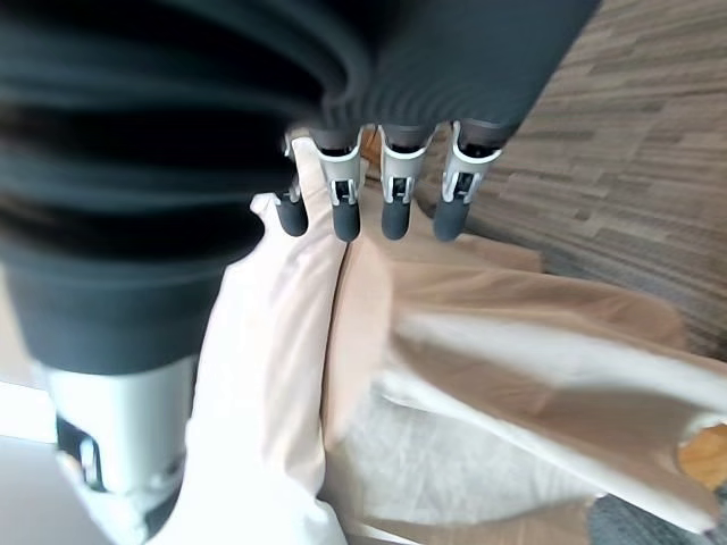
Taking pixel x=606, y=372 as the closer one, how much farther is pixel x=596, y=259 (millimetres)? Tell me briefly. by 337 millimeters
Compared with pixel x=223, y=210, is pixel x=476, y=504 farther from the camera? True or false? true
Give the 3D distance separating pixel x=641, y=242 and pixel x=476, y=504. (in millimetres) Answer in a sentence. They're about 557 millimeters apart.
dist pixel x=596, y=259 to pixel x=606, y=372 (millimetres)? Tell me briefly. About 429 millimeters apart.
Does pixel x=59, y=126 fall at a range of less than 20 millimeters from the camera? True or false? false
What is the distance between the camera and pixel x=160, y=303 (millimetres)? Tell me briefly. Close to 64 millimeters.
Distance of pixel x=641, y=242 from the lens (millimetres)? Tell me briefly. Close to 640 millimeters.
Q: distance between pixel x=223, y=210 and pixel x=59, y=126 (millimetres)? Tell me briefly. Looks like 24 millimeters.
